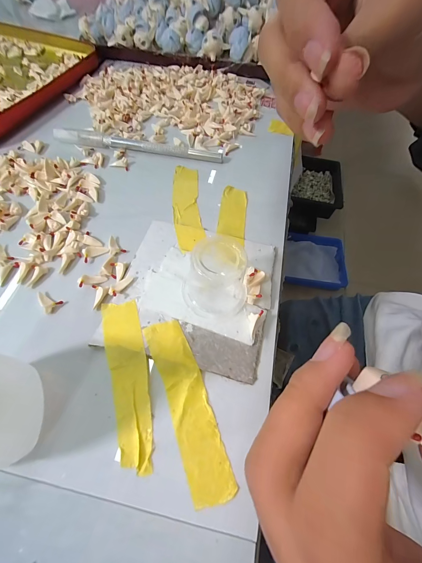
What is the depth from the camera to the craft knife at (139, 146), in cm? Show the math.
Opposite edges: (53, 134), (223, 155)
Actual span across the view ~ 14.9 cm
Apparent span = sqrt((223 - 53)**2 + (155 - 134)**2) = 171 px
Focal length ~ 250 px
Distance = focal length * actual span / apparent span = 250 * 14.9 / 171 = 21.8 cm
